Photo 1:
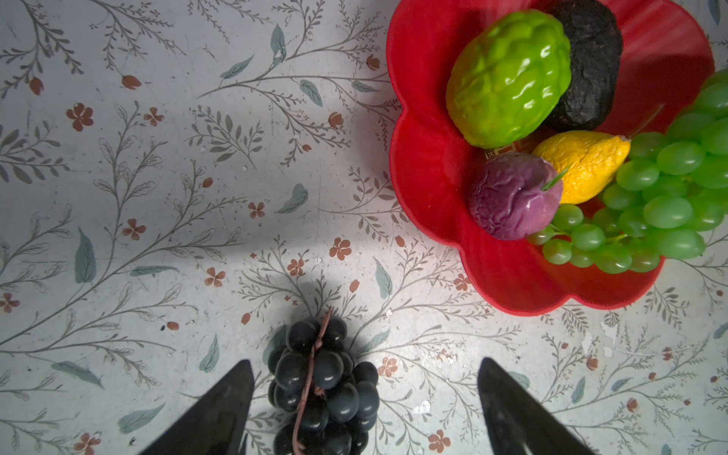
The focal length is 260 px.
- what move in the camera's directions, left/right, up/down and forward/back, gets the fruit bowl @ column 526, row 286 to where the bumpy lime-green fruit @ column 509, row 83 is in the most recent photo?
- 31 millimetres to the left, 118 millimetres up, 32 millimetres back.
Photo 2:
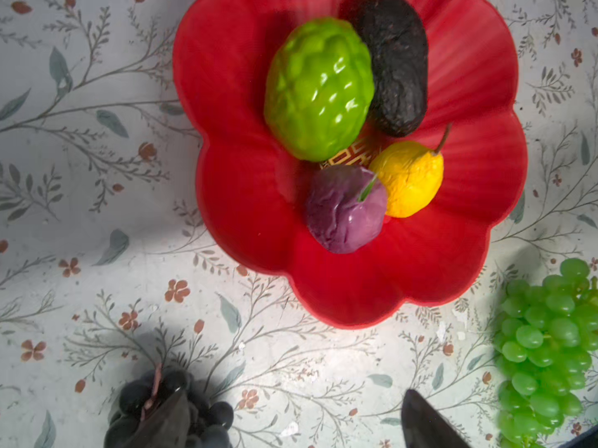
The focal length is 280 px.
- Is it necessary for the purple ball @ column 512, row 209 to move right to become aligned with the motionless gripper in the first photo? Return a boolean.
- False
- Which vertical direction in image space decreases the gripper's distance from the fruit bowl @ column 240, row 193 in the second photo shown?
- Up.
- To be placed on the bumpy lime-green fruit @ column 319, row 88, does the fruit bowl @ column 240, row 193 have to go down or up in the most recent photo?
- Up.
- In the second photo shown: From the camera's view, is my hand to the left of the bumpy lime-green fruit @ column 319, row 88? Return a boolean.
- True
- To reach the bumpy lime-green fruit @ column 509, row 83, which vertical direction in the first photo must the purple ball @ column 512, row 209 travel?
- Up.
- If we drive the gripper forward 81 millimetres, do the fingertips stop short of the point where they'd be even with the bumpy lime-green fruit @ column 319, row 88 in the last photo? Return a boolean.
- True
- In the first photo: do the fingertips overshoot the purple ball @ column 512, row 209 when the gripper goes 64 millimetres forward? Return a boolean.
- False
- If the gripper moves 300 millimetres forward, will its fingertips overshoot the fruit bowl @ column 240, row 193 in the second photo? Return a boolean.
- True
